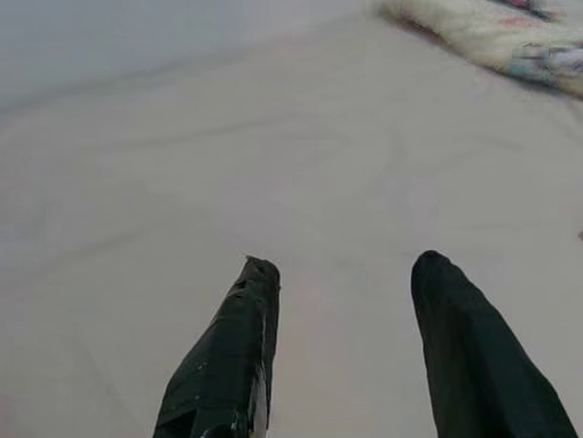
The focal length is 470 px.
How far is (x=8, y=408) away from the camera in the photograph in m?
0.383

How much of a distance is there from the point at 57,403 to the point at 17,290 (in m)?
0.138

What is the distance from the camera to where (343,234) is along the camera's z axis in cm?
56.6

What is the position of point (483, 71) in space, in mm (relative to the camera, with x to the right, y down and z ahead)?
(375, -286, 907)

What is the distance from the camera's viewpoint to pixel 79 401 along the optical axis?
0.394 m

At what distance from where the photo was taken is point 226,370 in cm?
6.8

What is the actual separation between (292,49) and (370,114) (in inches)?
9.04

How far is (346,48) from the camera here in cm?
92.4

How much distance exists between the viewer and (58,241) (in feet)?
1.712

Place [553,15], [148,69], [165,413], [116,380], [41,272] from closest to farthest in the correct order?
[165,413] < [116,380] < [41,272] < [148,69] < [553,15]

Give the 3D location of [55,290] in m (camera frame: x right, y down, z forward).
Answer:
(-0.239, 0.073, 0.473)

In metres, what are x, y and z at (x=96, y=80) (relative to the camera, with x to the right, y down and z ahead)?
(-0.320, -0.227, 0.773)

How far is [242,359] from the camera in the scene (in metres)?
0.070

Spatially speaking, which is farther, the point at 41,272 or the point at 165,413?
the point at 41,272

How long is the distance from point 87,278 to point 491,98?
73.5 centimetres

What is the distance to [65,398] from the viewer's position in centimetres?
39.5

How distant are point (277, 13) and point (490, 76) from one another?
0.425m

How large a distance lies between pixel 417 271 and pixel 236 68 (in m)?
0.803

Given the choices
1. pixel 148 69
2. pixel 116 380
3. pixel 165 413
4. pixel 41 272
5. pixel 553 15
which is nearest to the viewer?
pixel 165 413

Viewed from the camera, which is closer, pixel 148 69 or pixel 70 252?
pixel 70 252

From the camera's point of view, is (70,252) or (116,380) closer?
(116,380)

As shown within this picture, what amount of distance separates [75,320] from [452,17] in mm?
884

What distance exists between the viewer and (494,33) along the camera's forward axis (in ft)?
2.967
